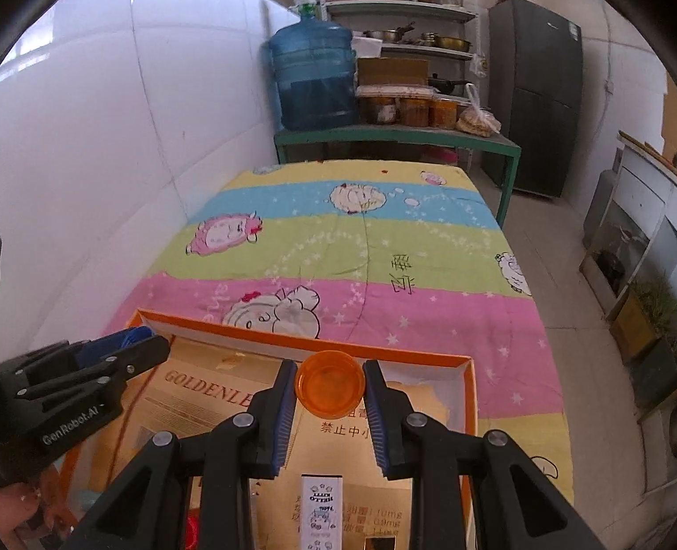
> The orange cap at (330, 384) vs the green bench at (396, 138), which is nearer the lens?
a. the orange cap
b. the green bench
a
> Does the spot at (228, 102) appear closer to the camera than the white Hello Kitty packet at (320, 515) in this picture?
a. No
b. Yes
a
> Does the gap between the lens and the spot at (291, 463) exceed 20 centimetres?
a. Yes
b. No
b
